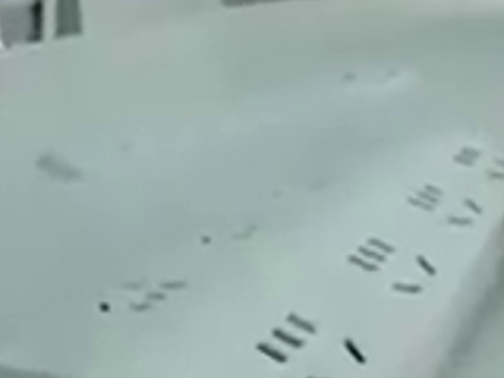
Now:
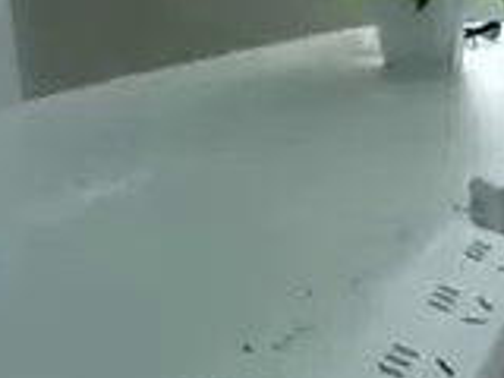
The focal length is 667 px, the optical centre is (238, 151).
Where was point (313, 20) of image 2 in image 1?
out of view
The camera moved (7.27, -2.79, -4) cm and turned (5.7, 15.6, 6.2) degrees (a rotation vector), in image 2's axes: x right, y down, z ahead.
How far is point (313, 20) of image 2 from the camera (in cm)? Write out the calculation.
Match in image 1: out of view, so can't triangulate
Depth by eye ≈ 265.4 cm
